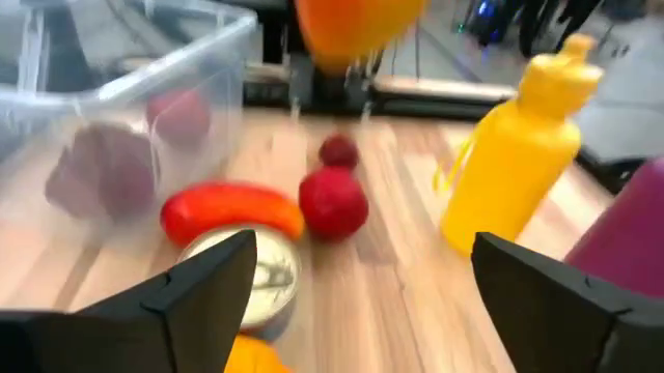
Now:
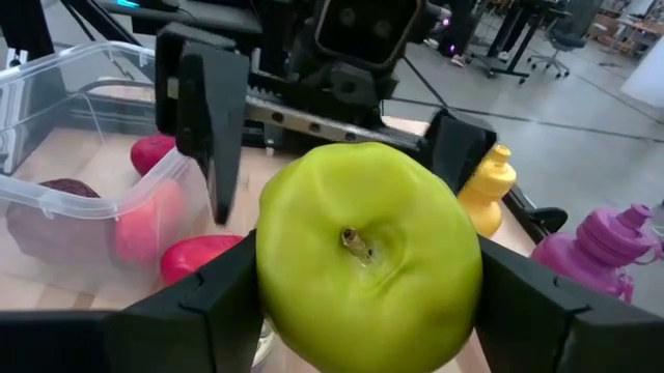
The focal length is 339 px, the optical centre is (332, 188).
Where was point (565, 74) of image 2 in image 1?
[625, 50]
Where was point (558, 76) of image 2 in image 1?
[615, 53]
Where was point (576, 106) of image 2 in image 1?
[640, 82]
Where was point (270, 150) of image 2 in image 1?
[295, 110]
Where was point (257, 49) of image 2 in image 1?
[285, 25]
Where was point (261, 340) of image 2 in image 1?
[277, 293]
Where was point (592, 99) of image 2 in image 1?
[661, 74]
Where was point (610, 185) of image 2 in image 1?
out of view
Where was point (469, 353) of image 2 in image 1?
hidden
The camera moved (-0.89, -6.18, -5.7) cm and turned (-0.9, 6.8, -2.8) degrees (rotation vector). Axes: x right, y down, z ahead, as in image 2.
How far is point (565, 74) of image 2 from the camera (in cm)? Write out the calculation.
Same point in image 1: (625, 50)
Lens distortion: small
With the camera's turn undone = (625, 50) rotated by (0.9, -6.8, 2.8) degrees = (568, 69)
Disparity in y = 69 − 74 = -5 px, too small to triangulate
Estimated depth ≈ 495.8 cm
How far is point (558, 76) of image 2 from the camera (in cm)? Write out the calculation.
Same point in image 1: (615, 53)
Lens distortion: small
With the camera's turn undone = (615, 53) rotated by (0.9, -6.8, 2.8) degrees = (560, 71)
Disparity in y = 71 − 76 = -5 px, too small to triangulate
Estimated depth ≈ 492.2 cm
